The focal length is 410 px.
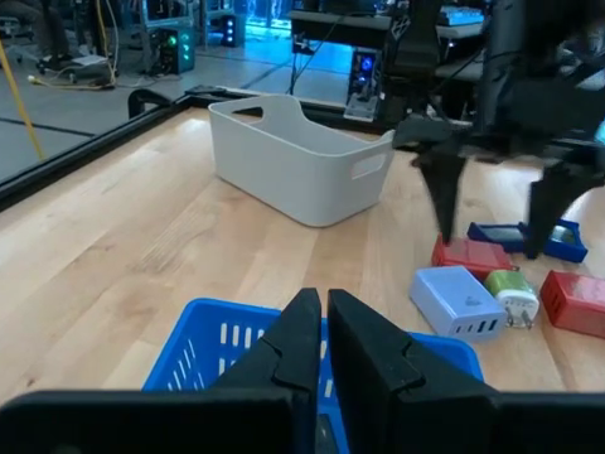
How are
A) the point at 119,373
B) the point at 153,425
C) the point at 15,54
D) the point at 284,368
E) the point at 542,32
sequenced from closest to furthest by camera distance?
the point at 153,425, the point at 284,368, the point at 119,373, the point at 542,32, the point at 15,54

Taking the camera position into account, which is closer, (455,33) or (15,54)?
(455,33)

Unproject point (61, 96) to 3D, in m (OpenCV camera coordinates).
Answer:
(-2.267, -1.224, 3.710)

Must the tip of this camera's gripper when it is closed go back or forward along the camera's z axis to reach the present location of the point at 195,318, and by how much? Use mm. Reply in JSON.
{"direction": "forward", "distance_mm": 115}

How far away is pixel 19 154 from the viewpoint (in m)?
2.553

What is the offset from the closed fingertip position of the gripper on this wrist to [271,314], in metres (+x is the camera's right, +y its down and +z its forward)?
(-0.023, 0.030, 0.123)

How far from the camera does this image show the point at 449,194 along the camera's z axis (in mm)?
340

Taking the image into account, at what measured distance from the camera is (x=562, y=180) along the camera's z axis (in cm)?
34.0

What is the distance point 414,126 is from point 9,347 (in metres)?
0.330

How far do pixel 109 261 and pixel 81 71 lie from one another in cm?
467.9

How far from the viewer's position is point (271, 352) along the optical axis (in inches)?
2.73

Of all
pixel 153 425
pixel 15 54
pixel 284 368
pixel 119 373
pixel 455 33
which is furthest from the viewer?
pixel 15 54

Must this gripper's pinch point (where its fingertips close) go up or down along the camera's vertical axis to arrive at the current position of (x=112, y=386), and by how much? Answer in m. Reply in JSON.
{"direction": "down", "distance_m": 0.077}

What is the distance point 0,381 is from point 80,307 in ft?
0.229

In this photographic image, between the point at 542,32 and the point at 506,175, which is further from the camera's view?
the point at 506,175

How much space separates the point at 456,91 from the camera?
3.269ft

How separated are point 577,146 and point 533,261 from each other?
0.131 meters

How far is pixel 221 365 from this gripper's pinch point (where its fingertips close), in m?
0.160

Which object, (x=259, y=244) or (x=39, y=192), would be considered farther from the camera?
(x=39, y=192)

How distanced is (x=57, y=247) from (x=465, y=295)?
0.344 meters

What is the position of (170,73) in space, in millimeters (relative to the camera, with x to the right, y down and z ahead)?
(-1560, -1807, 4748)

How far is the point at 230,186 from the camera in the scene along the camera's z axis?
0.492 meters

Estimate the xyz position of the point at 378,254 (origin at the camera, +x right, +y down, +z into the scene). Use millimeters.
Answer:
(73, 26, 401)

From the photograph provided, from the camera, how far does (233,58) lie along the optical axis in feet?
17.227

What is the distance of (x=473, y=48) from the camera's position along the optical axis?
1.105m

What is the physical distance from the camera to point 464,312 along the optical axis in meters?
0.296

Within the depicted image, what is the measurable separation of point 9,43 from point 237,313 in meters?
5.955
